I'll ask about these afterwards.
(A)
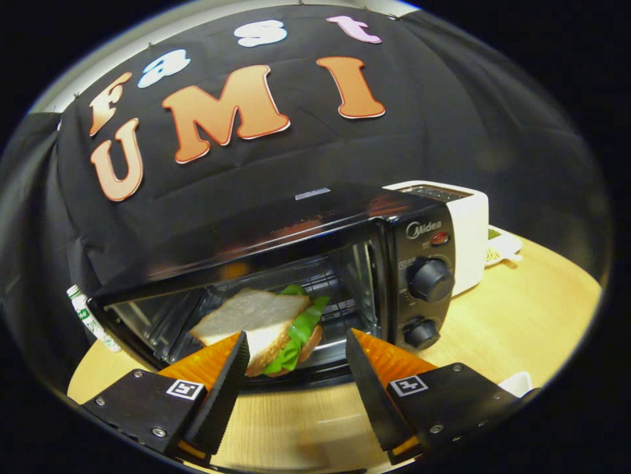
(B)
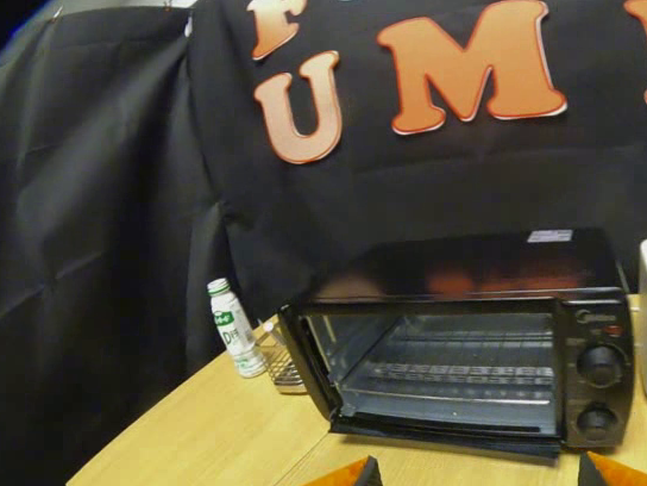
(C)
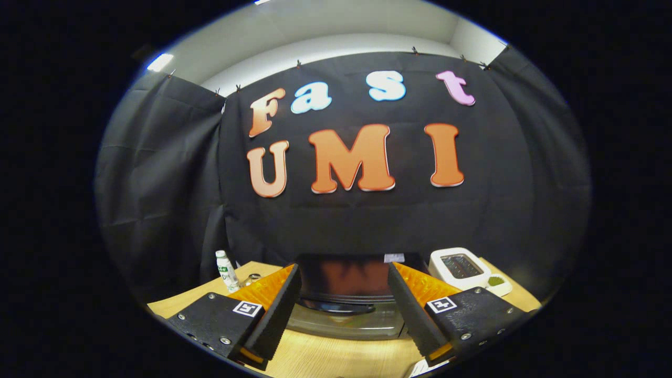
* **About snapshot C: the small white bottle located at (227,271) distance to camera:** 15.3 in
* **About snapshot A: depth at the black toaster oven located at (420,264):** 5.3 in
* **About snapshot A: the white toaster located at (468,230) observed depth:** 8.4 in
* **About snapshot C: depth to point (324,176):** 27.7 in
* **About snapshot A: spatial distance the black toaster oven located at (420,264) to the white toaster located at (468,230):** 5.7 in
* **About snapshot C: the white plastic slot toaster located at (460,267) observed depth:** 11.4 in
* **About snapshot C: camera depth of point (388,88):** 24.5 in
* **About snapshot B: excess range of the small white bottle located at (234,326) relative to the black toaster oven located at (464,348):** 7.2 in
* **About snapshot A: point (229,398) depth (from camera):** 2.8 in
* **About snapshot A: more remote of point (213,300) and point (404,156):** point (404,156)
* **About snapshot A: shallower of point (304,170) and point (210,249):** point (210,249)
